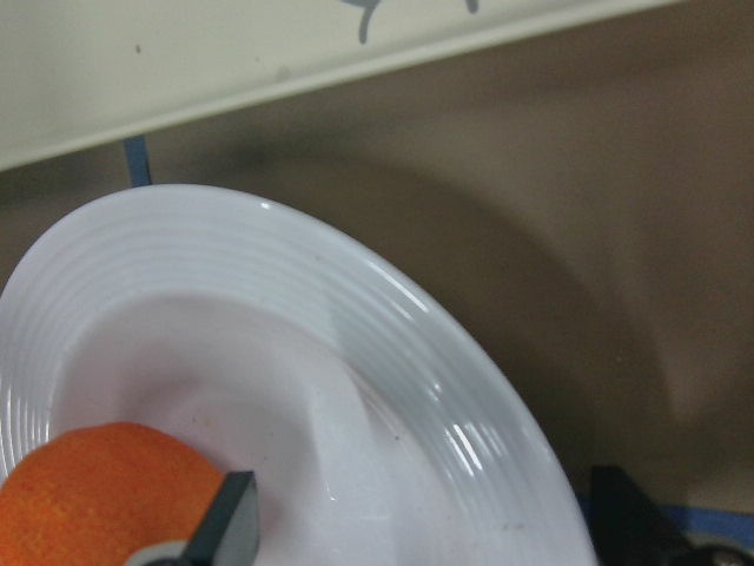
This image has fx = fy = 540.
[request] To sit in the horizontal centre of the image, should the plate at pixel (207, 315) move right or left?
[reply] Right.
[request] The orange at pixel (106, 492) left or right of gripper?
[reply] Left.
[request] As seen in the frame, should the plate at pixel (207, 315) be carried up or down to reach the orange at pixel (106, 492)?
[reply] Down.
